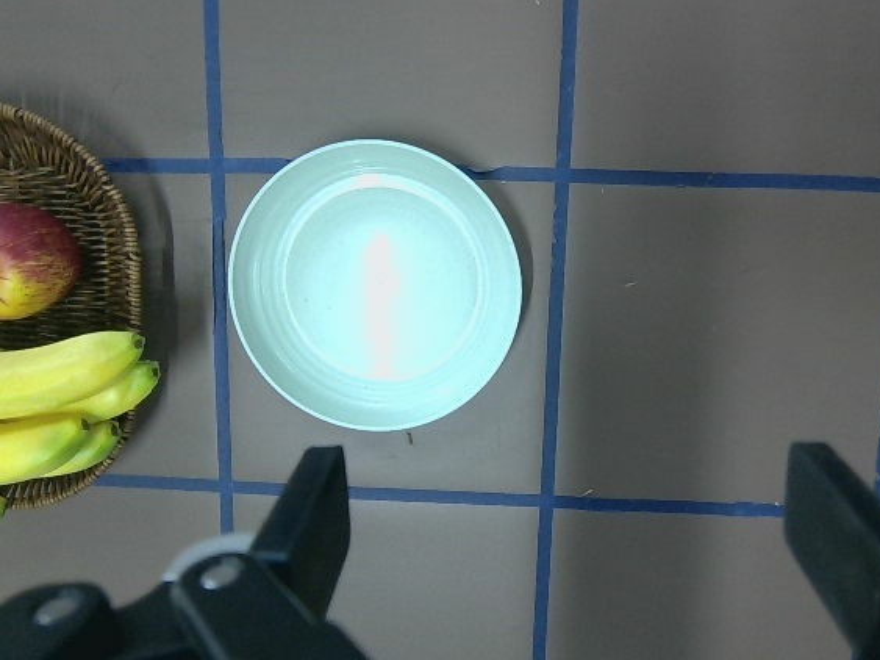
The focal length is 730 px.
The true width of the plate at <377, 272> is 19.8cm.
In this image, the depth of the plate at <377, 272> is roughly 50.9cm.
